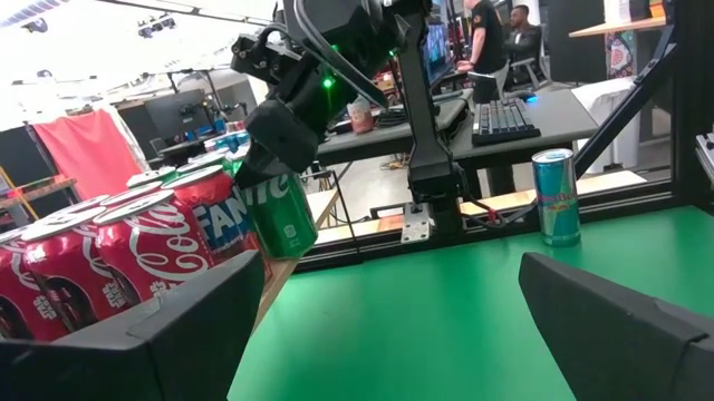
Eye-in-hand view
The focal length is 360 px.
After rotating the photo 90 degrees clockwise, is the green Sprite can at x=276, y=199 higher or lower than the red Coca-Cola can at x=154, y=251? Lower
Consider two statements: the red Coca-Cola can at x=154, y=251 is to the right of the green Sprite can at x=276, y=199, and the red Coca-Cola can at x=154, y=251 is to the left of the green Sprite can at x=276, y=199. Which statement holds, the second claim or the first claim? The second claim
